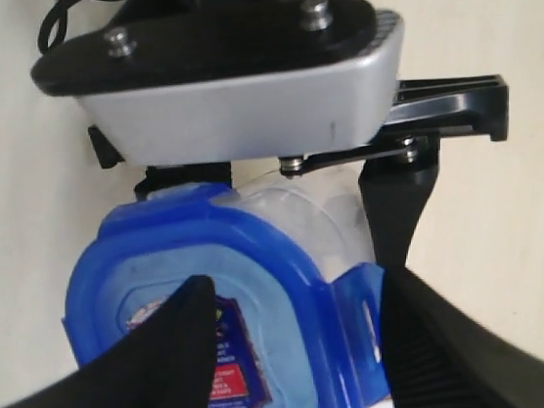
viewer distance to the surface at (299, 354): 0.115 m.
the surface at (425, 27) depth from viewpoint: 0.326 m.
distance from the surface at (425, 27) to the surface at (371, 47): 0.274 m.
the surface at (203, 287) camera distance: 0.105 m.
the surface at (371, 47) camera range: 0.083 m.
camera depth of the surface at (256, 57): 0.085 m.
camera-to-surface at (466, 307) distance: 0.360 m.
